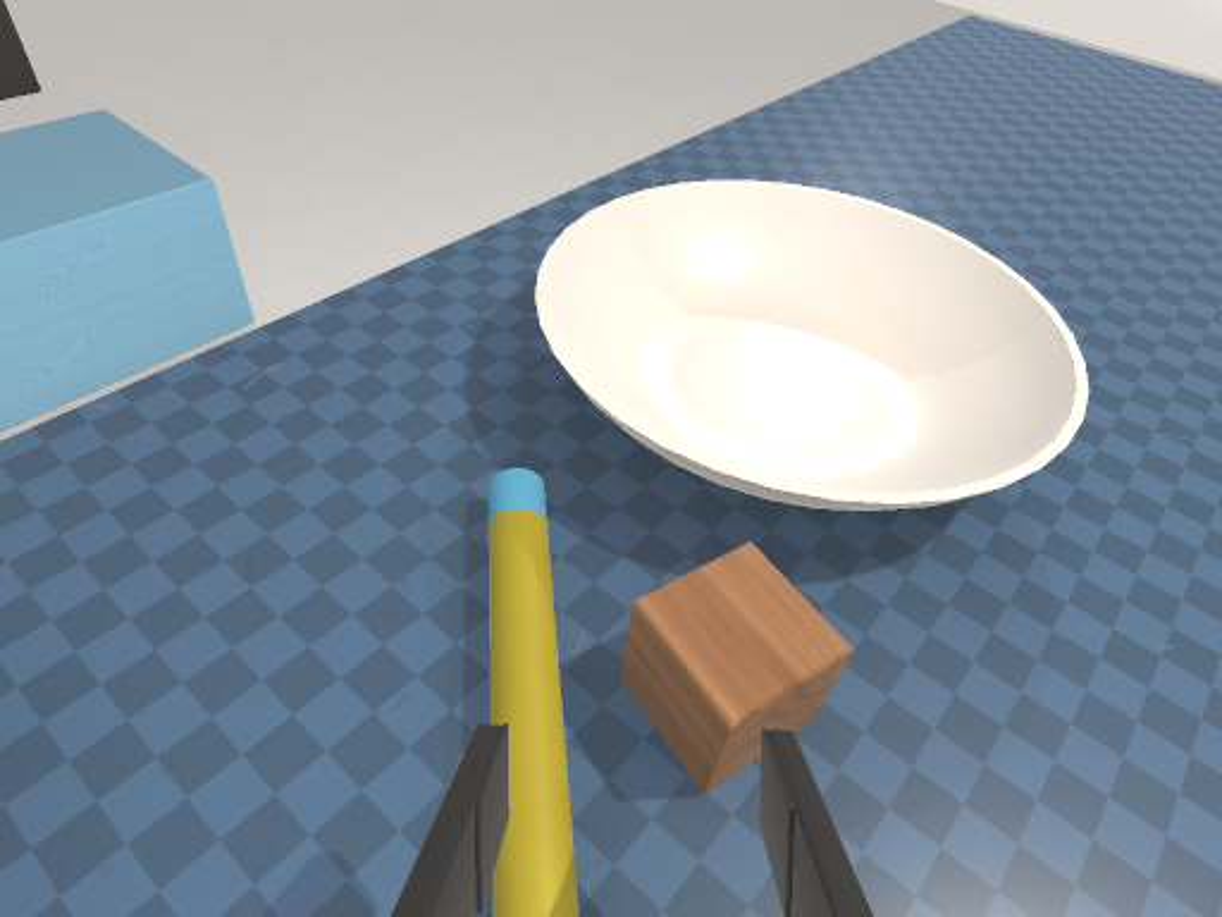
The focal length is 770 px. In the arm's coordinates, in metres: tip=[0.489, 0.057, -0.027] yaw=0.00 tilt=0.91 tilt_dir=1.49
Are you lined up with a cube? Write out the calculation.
Cube: pixel (729, 662)
Where the gripper would land if lowered straight down: (610, 870)
Error right in the picture ≈ 0.018 m
Error up in the picture ≈ 0.027 m
Picture right, in the arm's axes = (cos(yaw), sin(yaw)) = (cos(0.00), sin(0.00)) = (1.000, 0.000)
Picture up, in the arm's axes = (-sin(yaw), cos(yaw)) = (0.000, 1.000)
Move = error right × picture right + error up × picture up = 0.018 × (1.000, 0.000) + 0.027 × (0.000, 1.000) = (0.018, 0.027) m
Goal = tip + move = (0.489, 0.057) + (0.018, 0.027) = (0.507, 0.084) m
Distance to move = √(0.018² + 0.027²) = 0.032 m
Lined up (within 0.02 m)? 0.032 ≥ 0.02, so no
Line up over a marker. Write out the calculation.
Marker: pixel (528, 705)
Where the gripper would land if lowered straight down: (610, 870)
Error right in the picture ≈ -0.018 m
Error up in the picture ≈ 0.024 m
Picture right, in the arm's axes = (cos(yaw), sin(yaw)) = (cos(0.00), sin(0.00)) = (1.000, 0.000)
Picture up, in the arm's axes = (-sin(yaw), cos(yaw)) = (0.000, 1.000)
Move = error right × picture right + error up × picture up = -0.018 × (1.000, 0.000) + 0.024 × (0.000, 1.000) = (-0.018, 0.024) m
Goal = tip + move = (0.489, 0.057) + (-0.018, 0.024) = (0.471, 0.081) m
Distance to move = √((-0.018)² + 0.024²) = 0.030 m
Lined up to begin with (within 0.02 m)? 0.030 ≥ 0.02, so no
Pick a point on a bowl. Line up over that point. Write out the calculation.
Bowl: pixel (810, 345)
Where the gripper would land if lowered straight down: (610, 870)
Error right in the picture ≈ 0.062 m
Error up in the picture ≈ 0.165 m
Picture right, in the arm's axes = (cos(yaw), sin(yaw)) = (cos(0.00), sin(0.00)) = (1.000, 0.000)
Picture up, in the arm's axes = (-sin(yaw), cos(yaw)) = (0.000, 1.000)
Move = error right × picture right + error up × picture up = 0.062 × (1.000, 0.000) + 0.165 × (0.000, 1.000) = (0.062, 0.165) m
Goal = tip + move = (0.489, 0.057) + (0.062, 0.165) = (0.551, 0.222) m
Distance to move = √(0.062² + 0.165²) = 0.176 m
Lined up to begin with (within 0.02 m)? 0.176 ≥ 0.02, so no
